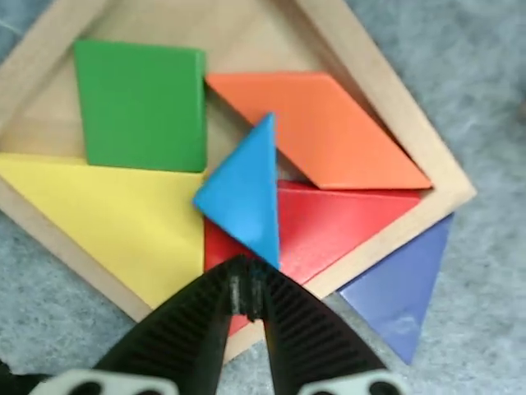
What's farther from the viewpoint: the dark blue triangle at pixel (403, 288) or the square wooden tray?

Depth comparison of the dark blue triangle at pixel (403, 288) and the square wooden tray: the farther is the dark blue triangle.

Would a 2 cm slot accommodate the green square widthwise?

no

